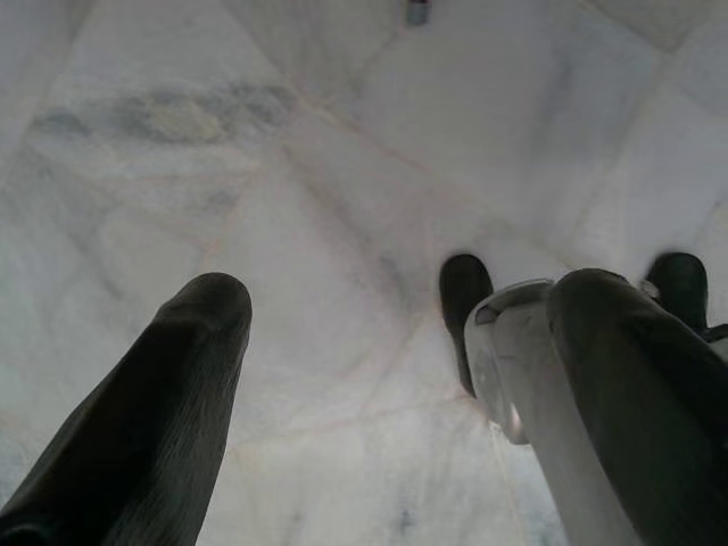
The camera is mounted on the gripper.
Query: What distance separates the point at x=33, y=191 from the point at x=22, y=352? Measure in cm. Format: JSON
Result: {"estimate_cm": 23.0}
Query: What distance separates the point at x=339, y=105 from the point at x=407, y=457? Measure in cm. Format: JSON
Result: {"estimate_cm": 47.9}
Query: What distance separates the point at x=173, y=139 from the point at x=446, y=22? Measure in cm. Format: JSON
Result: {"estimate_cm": 38.6}
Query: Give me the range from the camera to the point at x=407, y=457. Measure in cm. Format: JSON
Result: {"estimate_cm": 62.2}
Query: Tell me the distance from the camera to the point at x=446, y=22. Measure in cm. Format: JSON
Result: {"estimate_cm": 56.9}
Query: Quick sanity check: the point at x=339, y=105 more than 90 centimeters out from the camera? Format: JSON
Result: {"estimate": false}
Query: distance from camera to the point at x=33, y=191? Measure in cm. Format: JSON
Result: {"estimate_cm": 62.9}
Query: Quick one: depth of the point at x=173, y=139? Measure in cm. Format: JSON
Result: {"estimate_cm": 60.8}
